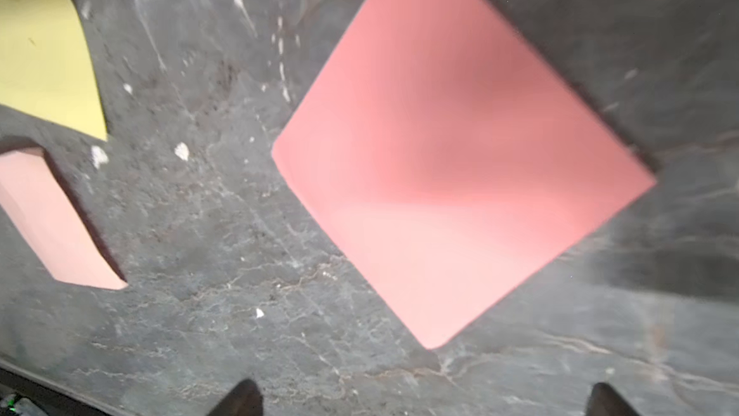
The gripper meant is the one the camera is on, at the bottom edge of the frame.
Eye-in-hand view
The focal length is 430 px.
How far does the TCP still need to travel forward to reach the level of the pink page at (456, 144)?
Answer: 4.1 centimeters.
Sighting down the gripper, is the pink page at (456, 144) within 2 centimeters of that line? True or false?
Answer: False.
